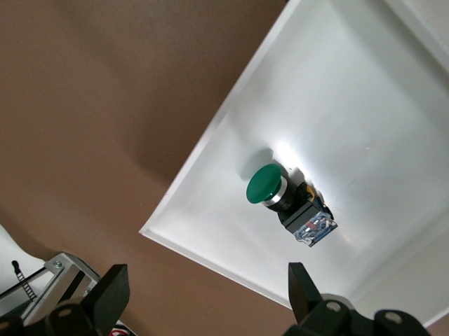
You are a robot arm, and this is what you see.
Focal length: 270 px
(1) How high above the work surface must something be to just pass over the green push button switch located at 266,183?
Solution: Approx. 0.106 m
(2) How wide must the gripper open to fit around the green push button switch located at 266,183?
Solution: Approx. 0.037 m
